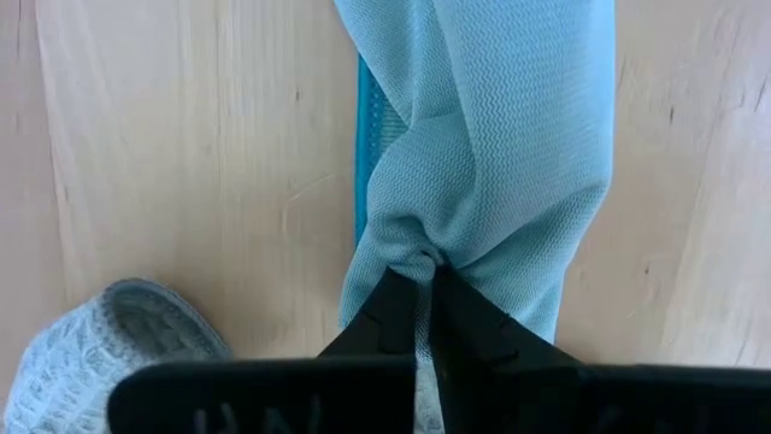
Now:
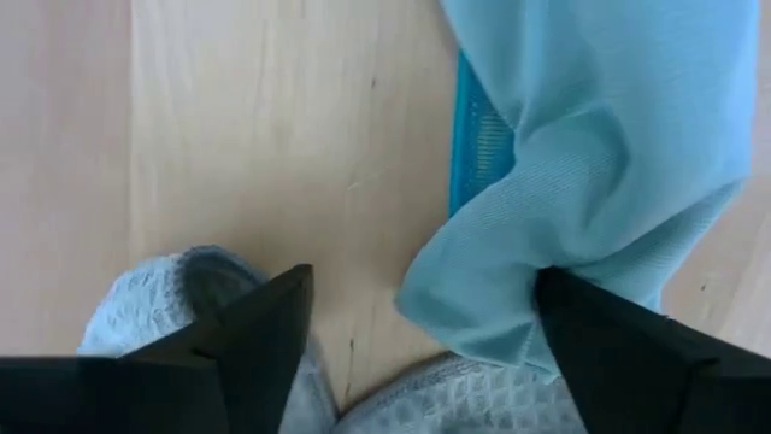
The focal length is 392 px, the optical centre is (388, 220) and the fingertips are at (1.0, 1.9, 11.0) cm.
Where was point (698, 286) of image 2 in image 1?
[641, 269]
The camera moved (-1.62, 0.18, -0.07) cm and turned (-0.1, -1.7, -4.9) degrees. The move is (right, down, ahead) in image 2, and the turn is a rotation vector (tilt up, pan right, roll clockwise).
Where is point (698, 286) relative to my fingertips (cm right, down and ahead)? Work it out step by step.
Same point in image 1: (641, 269)
Lens distortion: small
With the camera's turn undone = (641, 269) rotated by (0.1, 1.7, 4.9) degrees = (652, 292)
Parallax in x = 652 - 698 = -46 px
Pixels from centre = 652 - 388 = 264 px
Depth = (focal length × move right - pixels from centre × move ahead) / parallax = (392 × (-1.62) - 264 × (-0.07)) / (-46) = (-635.04 - (-18.48)) / (-46) = -616.56 / (-46) = 13.4 cm
Right of the camera = (x - centre x) × depth / focal length = (698 - 388) × 13.4 / 392 = 10.6 cm
Down from the camera = (y - centre y) × depth / focal length = (286 - 220) × 13.4 / 392 = 2.3 cm
Offset = (right, down, depth) - fingertips = (10.6, 2.3, 13.4) - (1.0, 1.9, 11.0) = (9.6, 0.4, 2.4) cm
Between the fingers? no
